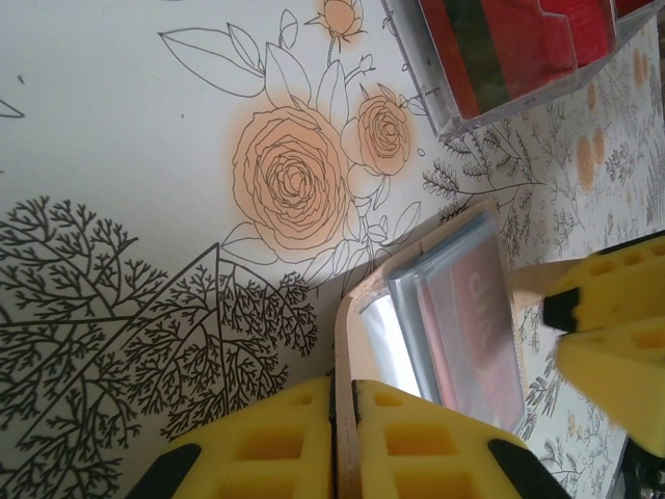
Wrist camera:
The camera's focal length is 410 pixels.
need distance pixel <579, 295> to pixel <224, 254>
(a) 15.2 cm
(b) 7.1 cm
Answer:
a
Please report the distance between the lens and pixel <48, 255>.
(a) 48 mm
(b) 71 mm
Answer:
b
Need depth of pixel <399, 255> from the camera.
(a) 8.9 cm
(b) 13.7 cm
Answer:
b
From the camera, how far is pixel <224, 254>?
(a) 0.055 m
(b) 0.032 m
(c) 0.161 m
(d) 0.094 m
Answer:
d
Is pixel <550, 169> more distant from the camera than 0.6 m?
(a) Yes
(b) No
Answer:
b
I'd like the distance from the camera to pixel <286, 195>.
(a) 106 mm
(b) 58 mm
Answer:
a
